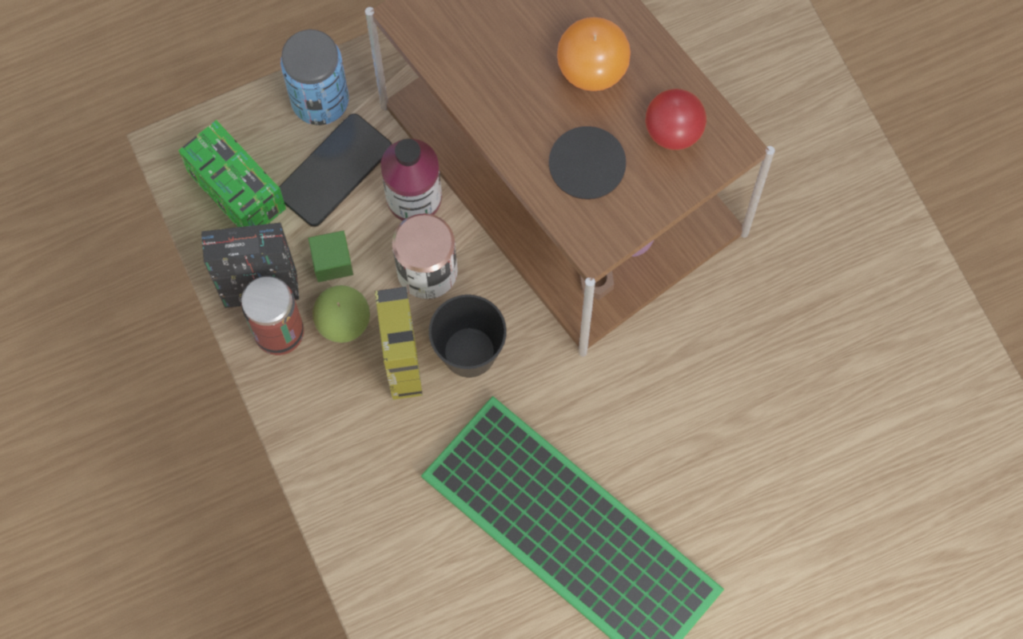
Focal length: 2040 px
i wonder if the ball at pixel [675, 119] is wider than 0.5 feet
Write 1 for yes and 0 for no. Answer: 0
